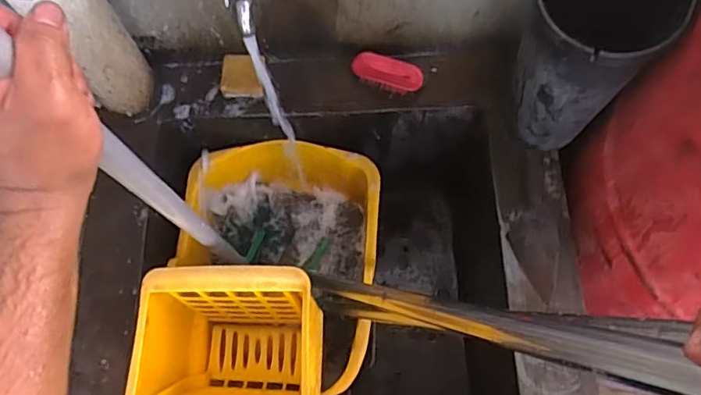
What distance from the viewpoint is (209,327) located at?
925 millimetres

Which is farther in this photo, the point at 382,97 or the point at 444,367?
the point at 444,367

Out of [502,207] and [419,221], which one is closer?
[502,207]

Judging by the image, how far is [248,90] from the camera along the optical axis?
106.3cm

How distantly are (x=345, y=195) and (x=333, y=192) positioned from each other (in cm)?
2.8

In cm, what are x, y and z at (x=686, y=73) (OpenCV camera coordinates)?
(40.7, -15.0, 66.3)

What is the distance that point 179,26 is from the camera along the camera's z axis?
1003mm

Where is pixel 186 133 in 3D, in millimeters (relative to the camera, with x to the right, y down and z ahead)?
(-331, -129, 1106)

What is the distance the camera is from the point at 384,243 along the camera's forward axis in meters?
1.475

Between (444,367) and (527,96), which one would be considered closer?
(527,96)

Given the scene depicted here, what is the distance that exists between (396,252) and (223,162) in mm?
535

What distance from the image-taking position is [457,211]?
4.606 feet

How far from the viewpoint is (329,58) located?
3.544ft

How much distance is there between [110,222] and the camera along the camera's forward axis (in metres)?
0.952

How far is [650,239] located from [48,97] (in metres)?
0.747

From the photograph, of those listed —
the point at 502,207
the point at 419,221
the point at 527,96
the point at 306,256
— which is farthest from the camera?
the point at 419,221

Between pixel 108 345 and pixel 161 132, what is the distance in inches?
16.49

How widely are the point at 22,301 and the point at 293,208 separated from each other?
0.948 meters

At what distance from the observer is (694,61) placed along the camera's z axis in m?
0.651

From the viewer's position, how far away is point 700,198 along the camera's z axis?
2.074 ft

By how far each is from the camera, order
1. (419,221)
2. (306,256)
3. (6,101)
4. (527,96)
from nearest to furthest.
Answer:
(6,101), (527,96), (306,256), (419,221)

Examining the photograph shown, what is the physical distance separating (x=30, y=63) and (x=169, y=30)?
2.604 ft

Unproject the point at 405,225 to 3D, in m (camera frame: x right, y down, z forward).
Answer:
(0.151, 0.078, 1.500)
